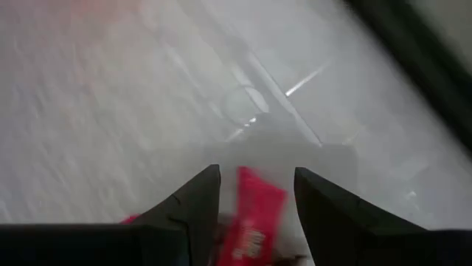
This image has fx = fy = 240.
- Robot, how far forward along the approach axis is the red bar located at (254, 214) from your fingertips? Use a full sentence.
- Measured along the approach axis, the fingertips are short of the red bar located at (254, 214) by 28mm.
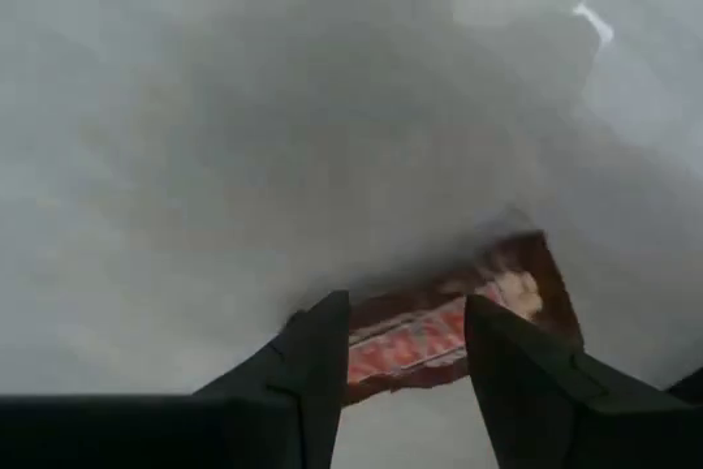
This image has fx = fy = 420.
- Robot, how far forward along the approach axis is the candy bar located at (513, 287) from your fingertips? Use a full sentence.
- Measured along the approach axis, the fingertips are short of the candy bar located at (513, 287) by 25mm.
